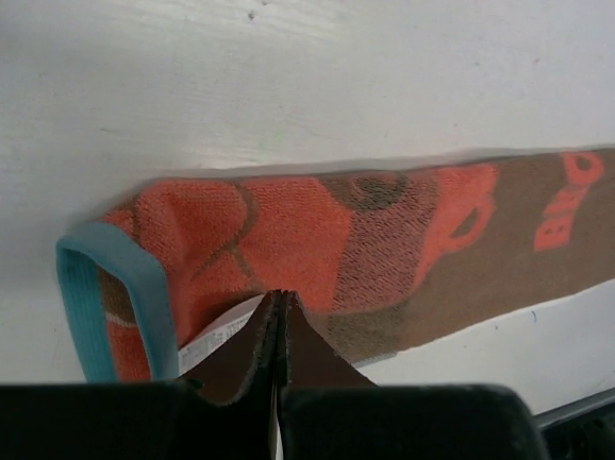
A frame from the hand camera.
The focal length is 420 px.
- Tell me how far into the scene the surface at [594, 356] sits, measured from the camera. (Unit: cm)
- 43.6 cm
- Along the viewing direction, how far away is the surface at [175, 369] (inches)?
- 6.0 in
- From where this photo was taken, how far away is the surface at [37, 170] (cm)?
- 13.7 cm
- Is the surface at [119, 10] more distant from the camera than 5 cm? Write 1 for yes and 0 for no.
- 1
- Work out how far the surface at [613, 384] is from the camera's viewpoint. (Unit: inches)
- 19.8 in
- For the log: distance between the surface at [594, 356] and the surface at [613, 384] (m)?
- 0.112 m
